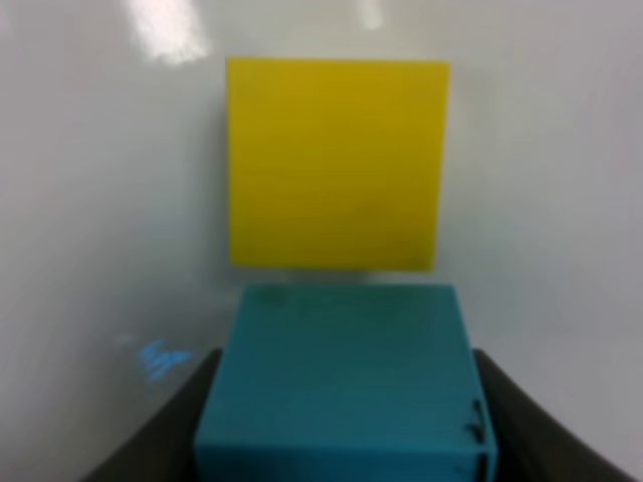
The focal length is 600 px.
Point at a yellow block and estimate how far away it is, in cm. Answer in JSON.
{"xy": [336, 140], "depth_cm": 11.2}
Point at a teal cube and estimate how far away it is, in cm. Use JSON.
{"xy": [347, 382], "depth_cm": 9.5}
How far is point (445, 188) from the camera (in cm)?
15.3
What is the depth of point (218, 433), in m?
0.087
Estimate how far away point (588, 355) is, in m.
0.163
